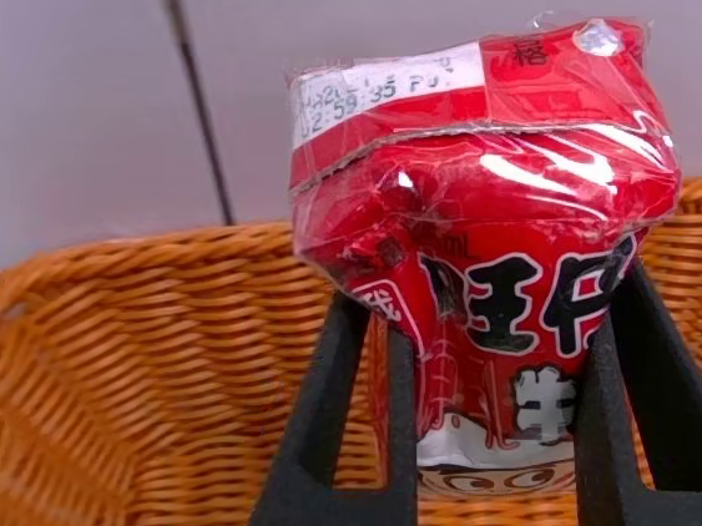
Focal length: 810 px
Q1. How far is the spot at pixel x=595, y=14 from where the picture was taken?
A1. 25 cm

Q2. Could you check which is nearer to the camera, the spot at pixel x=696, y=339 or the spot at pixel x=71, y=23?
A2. the spot at pixel x=71, y=23

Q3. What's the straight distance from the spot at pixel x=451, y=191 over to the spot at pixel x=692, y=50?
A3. 20 cm

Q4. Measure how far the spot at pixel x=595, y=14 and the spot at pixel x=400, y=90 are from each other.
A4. 17 cm

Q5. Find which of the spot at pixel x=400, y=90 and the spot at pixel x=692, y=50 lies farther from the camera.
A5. the spot at pixel x=692, y=50

